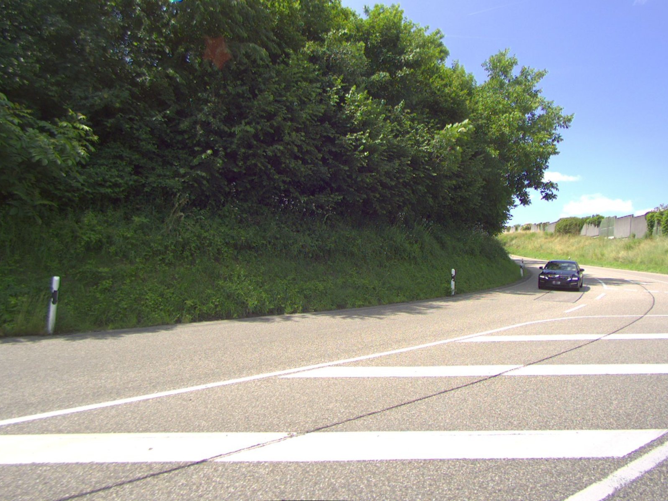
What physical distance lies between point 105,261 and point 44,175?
2852mm

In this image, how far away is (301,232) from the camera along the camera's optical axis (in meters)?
14.4

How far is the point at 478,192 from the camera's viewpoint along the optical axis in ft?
96.5

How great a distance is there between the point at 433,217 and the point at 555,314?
14.4 m

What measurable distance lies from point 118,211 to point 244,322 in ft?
16.0

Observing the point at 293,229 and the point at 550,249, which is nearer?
the point at 293,229

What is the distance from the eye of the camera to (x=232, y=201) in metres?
13.3

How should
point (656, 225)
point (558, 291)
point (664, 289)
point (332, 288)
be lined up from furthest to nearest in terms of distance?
point (656, 225), point (664, 289), point (558, 291), point (332, 288)

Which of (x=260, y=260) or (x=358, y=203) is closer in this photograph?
(x=260, y=260)

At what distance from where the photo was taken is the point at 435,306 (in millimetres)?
12668

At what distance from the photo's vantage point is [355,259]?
605 inches

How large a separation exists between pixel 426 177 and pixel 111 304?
1518 cm

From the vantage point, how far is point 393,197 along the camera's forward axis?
58.7 ft

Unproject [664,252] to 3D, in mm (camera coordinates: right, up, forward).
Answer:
(35125, -186, 45869)

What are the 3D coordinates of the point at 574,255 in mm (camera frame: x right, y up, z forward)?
(38013, -781, 67572)

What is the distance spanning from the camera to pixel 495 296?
15936 millimetres

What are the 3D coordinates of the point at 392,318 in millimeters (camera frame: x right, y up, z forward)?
(1427, -1621, 10234)

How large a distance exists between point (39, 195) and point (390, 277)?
37.5 feet

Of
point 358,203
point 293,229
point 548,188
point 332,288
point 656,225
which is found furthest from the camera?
point 656,225

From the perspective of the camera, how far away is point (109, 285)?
9.25 m

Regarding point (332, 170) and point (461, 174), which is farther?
point (461, 174)

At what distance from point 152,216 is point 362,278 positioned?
7214mm

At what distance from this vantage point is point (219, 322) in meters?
9.00
